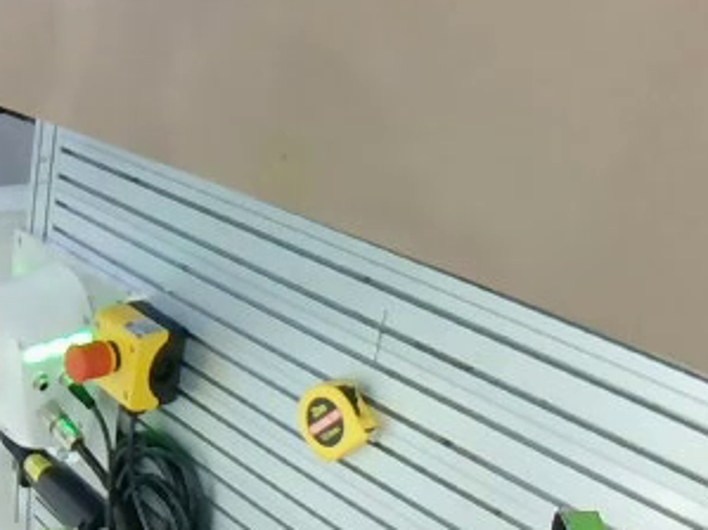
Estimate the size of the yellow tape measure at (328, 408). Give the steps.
True size ≈ 6.0 cm
Edge pixels: (313, 386), (356, 451)
Size in the image = √((356 − 313)² + (451 − 386)²) = 78 px
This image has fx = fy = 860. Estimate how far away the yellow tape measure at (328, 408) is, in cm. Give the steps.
Depth = focal length × true size / size in the image = 860 × 6.0 / 78 = 66.2 cm
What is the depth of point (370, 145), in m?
0.449
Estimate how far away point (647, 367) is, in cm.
49.6
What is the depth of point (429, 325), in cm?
60.8
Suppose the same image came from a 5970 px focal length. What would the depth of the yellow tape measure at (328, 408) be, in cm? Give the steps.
Depth = focal length × true size / size in the image = 5970 × 6.0 / 78 = 459.2 cm
